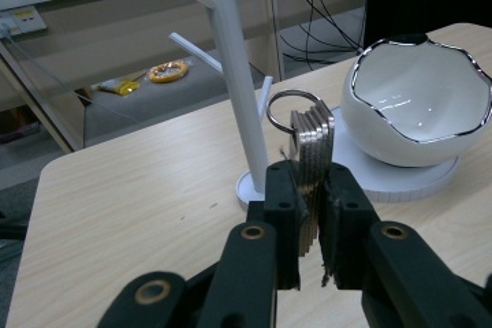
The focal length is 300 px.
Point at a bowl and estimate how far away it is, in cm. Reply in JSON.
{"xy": [418, 92], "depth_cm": 32.7}
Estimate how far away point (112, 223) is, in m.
0.31
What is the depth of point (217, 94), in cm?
190.4
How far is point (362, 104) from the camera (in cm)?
25.8
